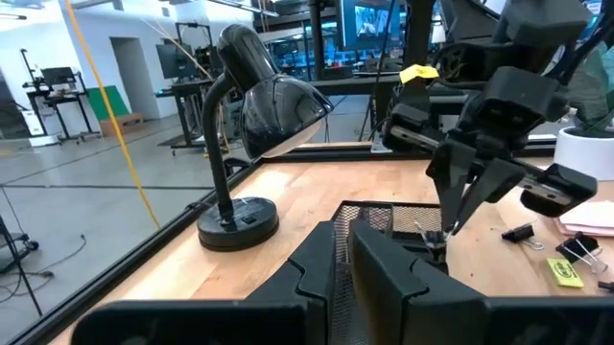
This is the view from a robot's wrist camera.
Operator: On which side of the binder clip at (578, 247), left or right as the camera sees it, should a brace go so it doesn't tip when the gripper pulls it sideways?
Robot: left
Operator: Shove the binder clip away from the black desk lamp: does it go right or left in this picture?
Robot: right
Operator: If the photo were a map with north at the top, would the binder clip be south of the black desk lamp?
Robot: yes
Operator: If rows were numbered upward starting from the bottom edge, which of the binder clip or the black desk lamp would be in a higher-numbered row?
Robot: the black desk lamp
